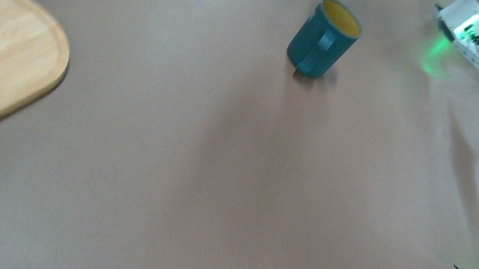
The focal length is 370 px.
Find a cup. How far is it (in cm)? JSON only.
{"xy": [332, 29], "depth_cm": 53.3}
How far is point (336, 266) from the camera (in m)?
0.452
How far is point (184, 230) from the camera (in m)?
0.363
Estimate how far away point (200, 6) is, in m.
0.537
